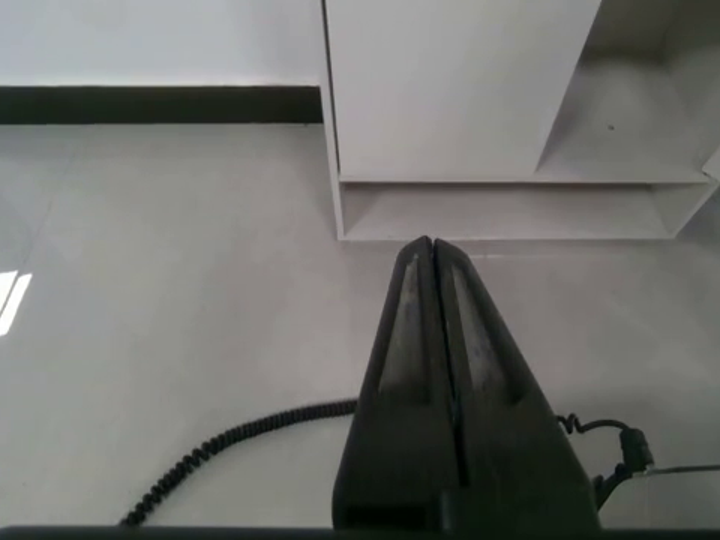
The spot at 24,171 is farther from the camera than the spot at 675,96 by 0.113 metres.
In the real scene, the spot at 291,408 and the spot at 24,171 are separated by 0.583 metres, point to point.
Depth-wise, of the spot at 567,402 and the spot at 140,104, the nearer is the spot at 567,402.
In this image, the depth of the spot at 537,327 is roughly 0.663 metres.
